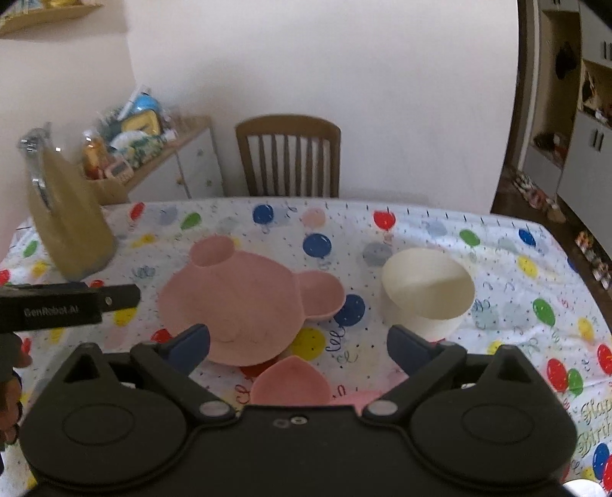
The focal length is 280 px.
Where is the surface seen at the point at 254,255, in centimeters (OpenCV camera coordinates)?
(-6.2, -0.7, 38.7)

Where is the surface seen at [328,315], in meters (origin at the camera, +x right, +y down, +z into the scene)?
(0.032, 0.060, 0.308)

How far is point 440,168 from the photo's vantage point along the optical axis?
42.14 inches

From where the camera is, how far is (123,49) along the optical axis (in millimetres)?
804

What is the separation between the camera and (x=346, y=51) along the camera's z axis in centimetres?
83.1

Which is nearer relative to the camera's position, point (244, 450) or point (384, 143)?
point (244, 450)

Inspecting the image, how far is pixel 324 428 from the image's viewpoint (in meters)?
0.051

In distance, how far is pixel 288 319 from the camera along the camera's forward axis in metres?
0.325

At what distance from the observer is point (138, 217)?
1.766 ft

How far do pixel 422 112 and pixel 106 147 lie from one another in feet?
3.687

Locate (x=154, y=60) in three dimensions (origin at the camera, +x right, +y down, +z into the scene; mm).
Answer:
(-634, -871, 889)

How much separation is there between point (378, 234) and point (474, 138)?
91.4 centimetres

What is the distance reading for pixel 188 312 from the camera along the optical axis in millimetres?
341

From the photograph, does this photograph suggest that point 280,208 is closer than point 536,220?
Yes

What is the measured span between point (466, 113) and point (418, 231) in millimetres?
845

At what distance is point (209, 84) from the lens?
971 millimetres

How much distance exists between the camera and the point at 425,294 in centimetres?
34.2

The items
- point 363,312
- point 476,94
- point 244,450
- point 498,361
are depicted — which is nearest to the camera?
point 244,450

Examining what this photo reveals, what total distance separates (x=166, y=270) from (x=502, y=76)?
130.9 centimetres

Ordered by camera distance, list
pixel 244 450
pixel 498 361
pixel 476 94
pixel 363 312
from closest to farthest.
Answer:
pixel 244 450 → pixel 498 361 → pixel 363 312 → pixel 476 94

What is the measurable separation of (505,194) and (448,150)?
5.105 ft

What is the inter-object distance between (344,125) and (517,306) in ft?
3.105
